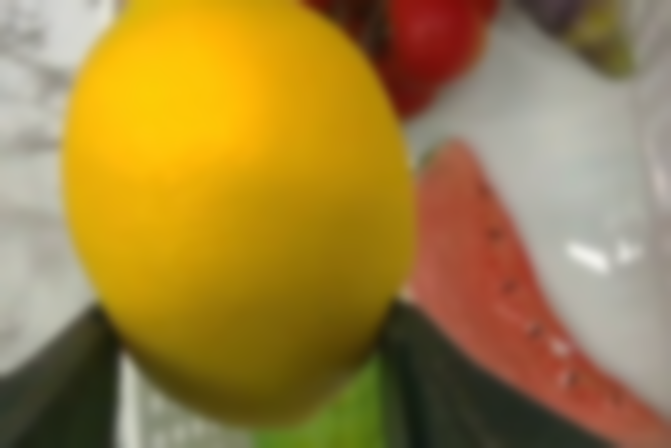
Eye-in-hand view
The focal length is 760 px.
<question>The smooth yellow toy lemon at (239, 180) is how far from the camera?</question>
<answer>That's 11.0 centimetres.</answer>
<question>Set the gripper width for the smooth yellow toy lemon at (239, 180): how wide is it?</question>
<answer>Somewhere near 6.3 centimetres.</answer>
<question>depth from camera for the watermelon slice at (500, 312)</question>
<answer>Approximately 30.3 centimetres.</answer>
